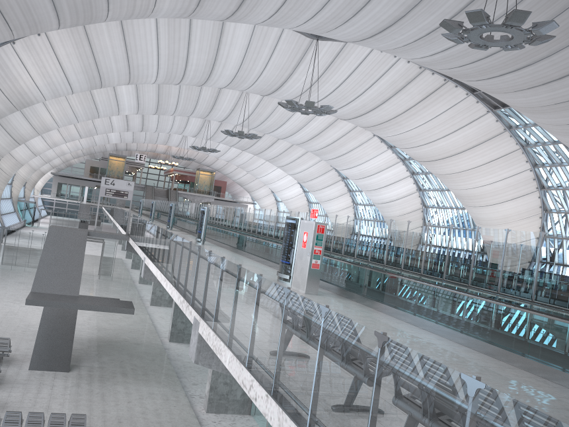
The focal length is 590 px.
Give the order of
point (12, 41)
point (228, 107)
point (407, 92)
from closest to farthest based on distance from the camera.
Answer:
point (12, 41) → point (407, 92) → point (228, 107)

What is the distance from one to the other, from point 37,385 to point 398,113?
35.2 meters

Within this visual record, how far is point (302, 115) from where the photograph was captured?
2420 inches

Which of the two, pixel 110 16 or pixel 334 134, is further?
pixel 334 134

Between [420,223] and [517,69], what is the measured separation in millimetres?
19620

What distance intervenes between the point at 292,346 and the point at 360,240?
13267 mm

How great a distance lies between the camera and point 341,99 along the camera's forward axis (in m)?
46.6

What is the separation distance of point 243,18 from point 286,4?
3027 millimetres

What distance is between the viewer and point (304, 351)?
504 centimetres

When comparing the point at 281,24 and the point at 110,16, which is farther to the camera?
the point at 281,24

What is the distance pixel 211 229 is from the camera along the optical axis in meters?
32.7

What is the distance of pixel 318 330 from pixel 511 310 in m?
5.80

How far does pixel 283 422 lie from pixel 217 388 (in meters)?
15.2

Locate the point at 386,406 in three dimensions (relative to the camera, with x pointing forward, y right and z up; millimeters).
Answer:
(3663, 632, -1199)

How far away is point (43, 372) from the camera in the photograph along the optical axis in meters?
21.0

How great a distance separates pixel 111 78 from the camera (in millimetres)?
42008

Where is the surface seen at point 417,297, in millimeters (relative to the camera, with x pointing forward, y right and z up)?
(12108, 2734, -1715)

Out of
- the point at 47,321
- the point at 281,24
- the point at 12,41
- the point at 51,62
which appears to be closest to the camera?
the point at 47,321

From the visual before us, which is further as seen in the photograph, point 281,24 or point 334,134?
point 334,134

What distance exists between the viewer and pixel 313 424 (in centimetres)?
465

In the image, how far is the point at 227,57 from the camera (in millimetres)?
41243

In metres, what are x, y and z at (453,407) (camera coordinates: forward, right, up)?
(3.05, 0.87, -1.00)

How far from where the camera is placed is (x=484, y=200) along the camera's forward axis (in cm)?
5231
